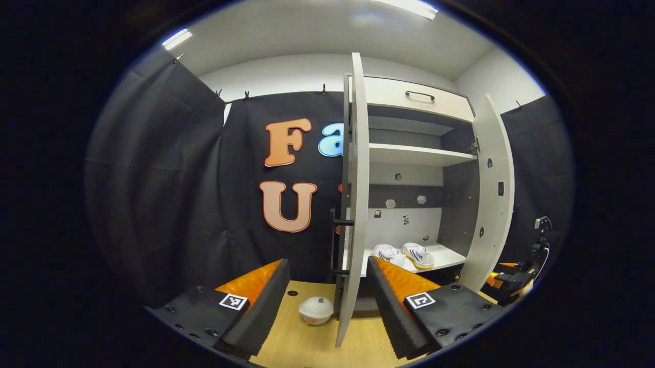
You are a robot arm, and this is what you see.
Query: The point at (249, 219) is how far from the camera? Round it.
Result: I'd estimate 86 centimetres.
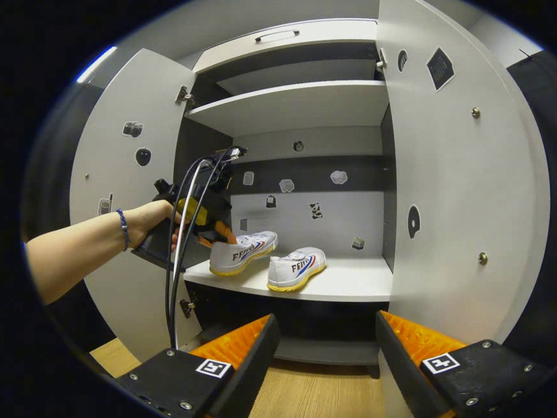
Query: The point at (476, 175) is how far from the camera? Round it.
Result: I'd estimate 8 centimetres.
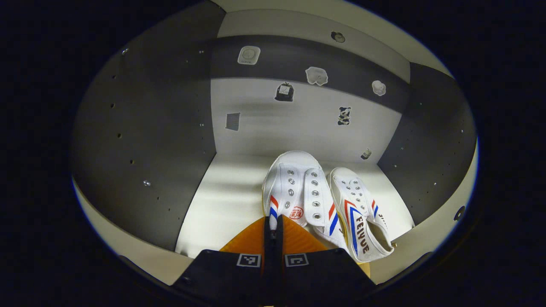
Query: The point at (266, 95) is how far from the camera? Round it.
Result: I'd estimate 25 centimetres.
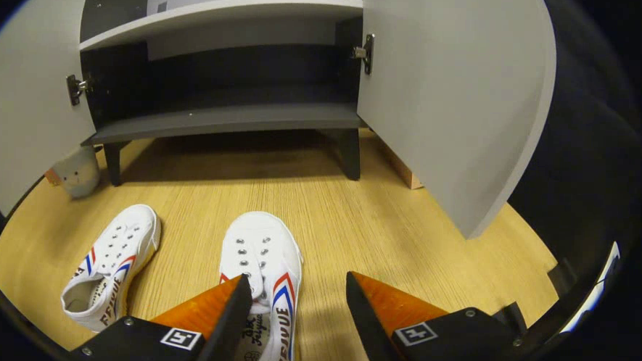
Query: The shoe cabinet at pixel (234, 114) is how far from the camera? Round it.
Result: I'd estimate 33 centimetres.
